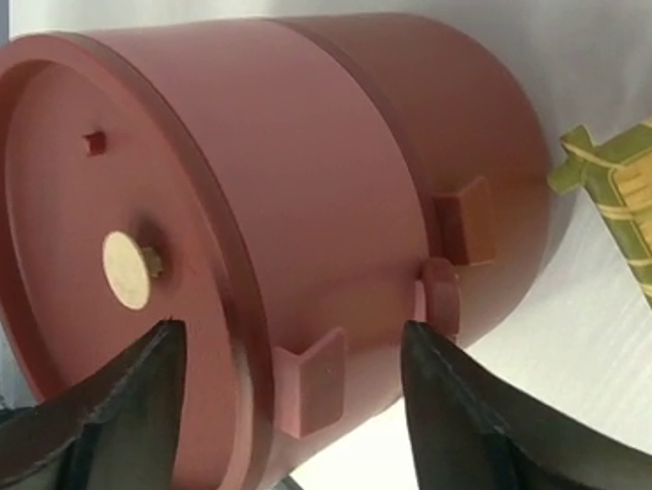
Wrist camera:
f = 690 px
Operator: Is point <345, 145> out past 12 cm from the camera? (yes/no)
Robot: yes
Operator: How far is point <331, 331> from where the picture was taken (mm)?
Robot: 156 mm
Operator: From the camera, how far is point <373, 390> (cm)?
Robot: 18.1 cm
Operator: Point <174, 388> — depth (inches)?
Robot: 5.3 in
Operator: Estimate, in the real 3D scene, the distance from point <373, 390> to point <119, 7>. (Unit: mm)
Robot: 341 mm
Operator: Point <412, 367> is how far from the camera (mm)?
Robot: 139 mm
